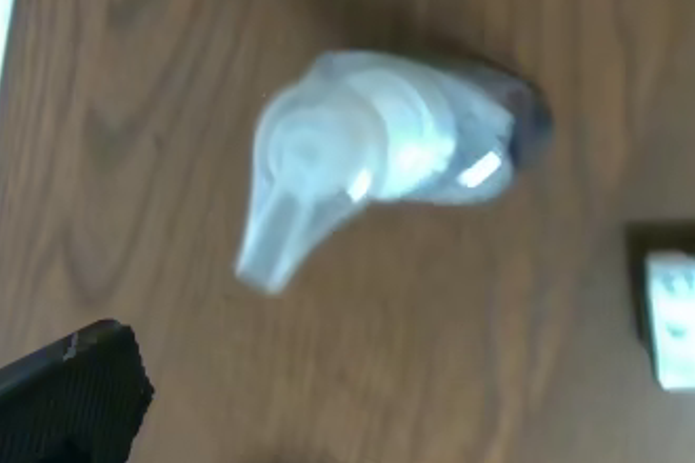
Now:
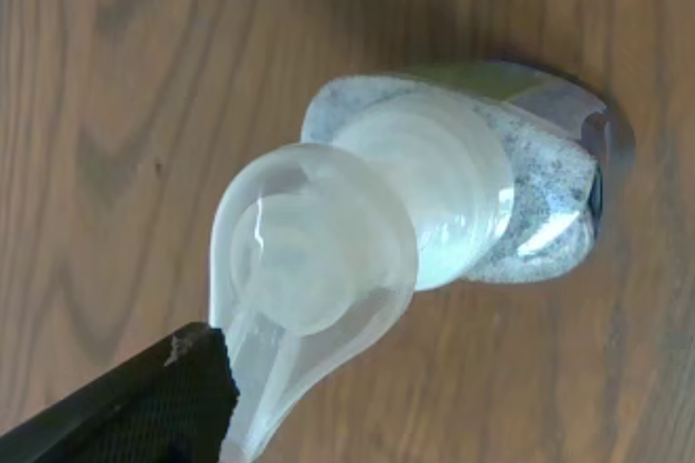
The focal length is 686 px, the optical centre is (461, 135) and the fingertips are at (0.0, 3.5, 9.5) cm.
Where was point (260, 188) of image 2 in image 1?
[292, 106]
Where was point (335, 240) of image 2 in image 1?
[341, 138]
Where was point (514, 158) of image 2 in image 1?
[456, 111]
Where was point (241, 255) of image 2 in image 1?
[277, 149]
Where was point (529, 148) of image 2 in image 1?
[467, 104]
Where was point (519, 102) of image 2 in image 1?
[461, 75]
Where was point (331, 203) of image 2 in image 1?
[338, 114]
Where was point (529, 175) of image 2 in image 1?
[467, 123]
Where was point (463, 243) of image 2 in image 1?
[419, 163]
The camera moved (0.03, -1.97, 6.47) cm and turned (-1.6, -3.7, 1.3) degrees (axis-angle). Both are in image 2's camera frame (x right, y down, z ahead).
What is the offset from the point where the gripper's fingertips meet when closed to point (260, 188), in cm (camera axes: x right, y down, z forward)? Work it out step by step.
Same point in image 1: (292, 106)
Lens distortion: small
With the camera's turn undone = (292, 106) rotated by (1.6, 3.7, -1.3) degrees = (337, 91)
Parallax in y = 91 - 188 = -97 px
Pixels from centre = 91 - 135 = -44 px
Depth = (focal length * move down - pixels from centre * move ahead) / parallax = (686 * (-1.97) - (-44) * 6.47) / (-97) = (-1351.42 - (-284.68)) / (-97) = -1066.74 / (-97) = 11.0 cm
Right of the camera = (x - centre x) * depth / focal length = (260 - 461) * 11.0 / 686 = -3.2 cm
Down from the camera = (y - centre y) * depth / focal length = (188 - 135) * 11.0 / 686 = 0.8 cm
From the fingertips = (right, down, depth) - fingertips = (-3.2, 0.8, 11.0) - (0.0, 3.5, 9.5) = (-3.2, -2.7, 1.5) cm
Would the fingertips close on that exact spot? no
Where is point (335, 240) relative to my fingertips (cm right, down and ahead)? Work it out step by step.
Same point in image 1: (341, 138)
Lens distortion: small
With the camera's turn undone = (341, 138) rotated by (1.6, 3.7, -1.3) degrees = (386, 121)
Parallax in y = 121 - 240 = -119 px
Pixels from centre = 121 - 135 = -14 px
Depth = (focal length * move down - pixels from centre * move ahead) / parallax = (686 * (-1.97) - (-14) * 6.47) / (-119) = (-1351.42 - (-90.58)) / (-119) = -1260.84 / (-119) = 10.6 cm
Right of the camera = (x - centre x) * depth / focal length = (335 - 461) * 10.6 / 686 = -1.9 cm
Down from the camera = (y - centre y) * depth / focal length = (240 - 135) * 10.6 / 686 = 1.6 cm
From the fingertips = (right, down, depth) - fingertips = (-1.9, 1.6, 10.6) - (0.0, 3.5, 9.5) = (-1.9, -1.9, 1.1) cm
Would the fingertips close on that exact spot? no
